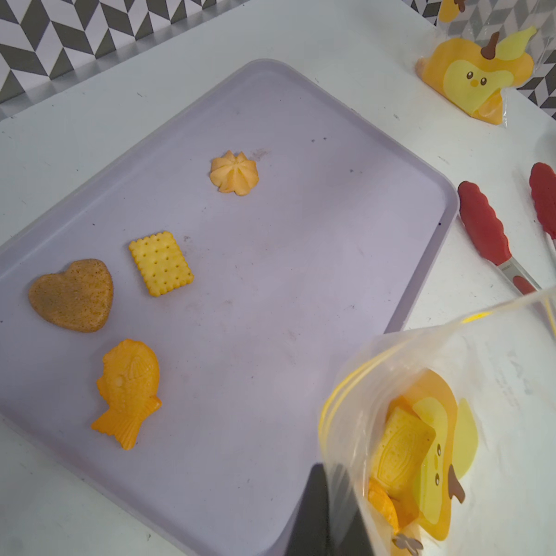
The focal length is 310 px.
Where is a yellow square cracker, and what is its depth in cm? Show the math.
Location: (161, 263)
Opposite edges: (148, 236), (174, 289)
Size in pixels = sqrt((174 - 148)^2 + (289 - 236)^2) = 59 px
Actual size ≈ 4.9 cm
Distance = focal length * actual size / size in pixels = 310 * 4.9 / 59 = 25.7 cm
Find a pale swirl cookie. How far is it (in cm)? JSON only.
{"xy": [235, 171], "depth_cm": 30.4}
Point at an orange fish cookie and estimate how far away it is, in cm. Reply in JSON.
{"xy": [127, 391], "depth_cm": 21.5}
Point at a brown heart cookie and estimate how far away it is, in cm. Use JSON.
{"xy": [73, 294], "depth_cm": 23.3}
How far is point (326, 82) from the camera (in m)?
0.398
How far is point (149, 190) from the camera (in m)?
0.285
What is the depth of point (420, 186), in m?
0.360
